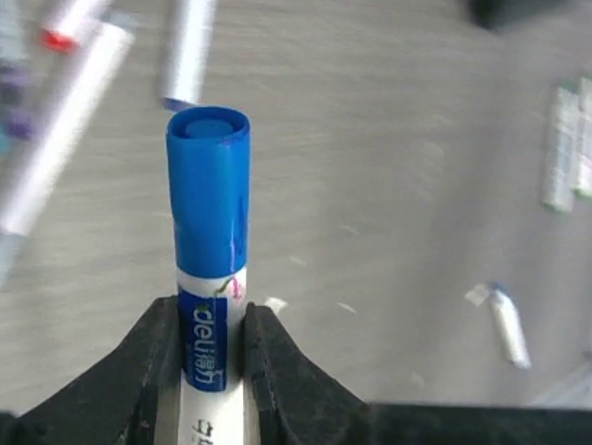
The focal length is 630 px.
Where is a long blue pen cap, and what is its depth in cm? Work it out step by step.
Location: (207, 129)
Edges: (208, 106), (208, 277)
Span in pixels = 277 - 106 = 171 px
True span: about 3.3 cm
Distance = focal length * true span / span in pixels = 630 * 3.3 / 171 = 12.2 cm
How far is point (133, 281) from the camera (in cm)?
28.3
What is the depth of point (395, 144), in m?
0.38
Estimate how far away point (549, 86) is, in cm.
48.8
